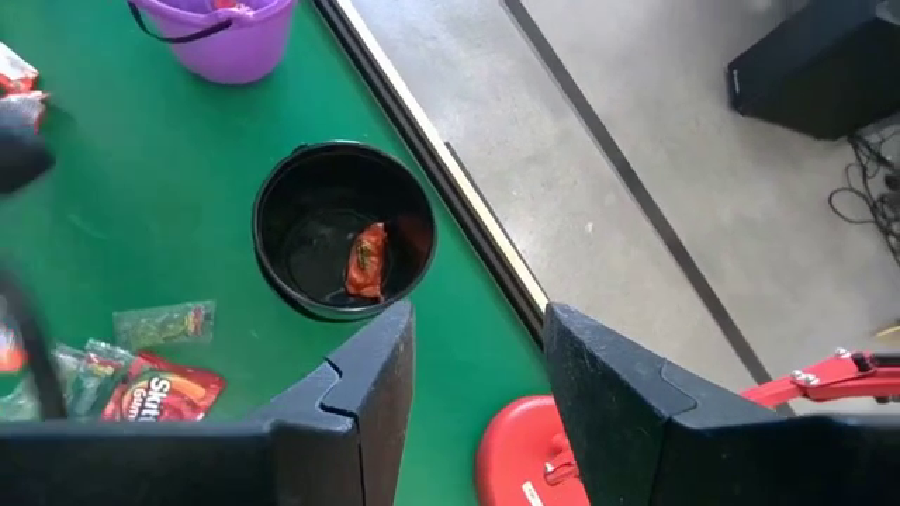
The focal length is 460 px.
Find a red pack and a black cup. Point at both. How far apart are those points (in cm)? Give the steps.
Red pack: pixel (166, 391), depth ≈ 38.8 cm
Black cup: pixel (339, 189), depth ≈ 45.1 cm
Offset in the image plane ≈ 22.5 cm
Depth offset = 45.1 - 38.8 = 6.3 cm
Total distance = sqrt(offset in the image plane^2 + depth offset^2) = sqrt(22.5^2 + 6.3^2) = 23.4 cm
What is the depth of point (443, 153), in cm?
54.0
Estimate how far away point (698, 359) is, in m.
1.59
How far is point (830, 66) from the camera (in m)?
1.69
